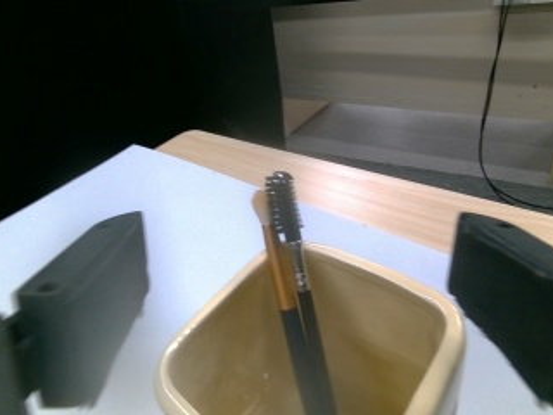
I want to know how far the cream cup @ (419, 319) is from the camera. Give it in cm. The depth is 13.4 centimeters.
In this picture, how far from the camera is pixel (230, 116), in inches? Maybe 48.2 inches.
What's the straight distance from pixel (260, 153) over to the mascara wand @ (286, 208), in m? Somewhere around 0.366 meters.
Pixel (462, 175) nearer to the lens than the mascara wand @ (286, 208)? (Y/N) N.
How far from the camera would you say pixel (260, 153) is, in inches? Estimated at 20.1 inches.
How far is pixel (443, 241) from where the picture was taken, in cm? That's 32.0 centimeters.
